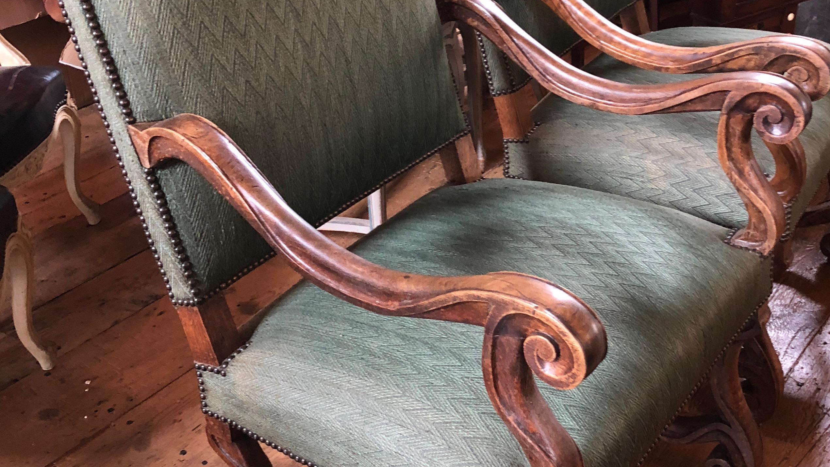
the upholstered seat cushion at (x=436, y=378) z distance from camera = 167 centimetres
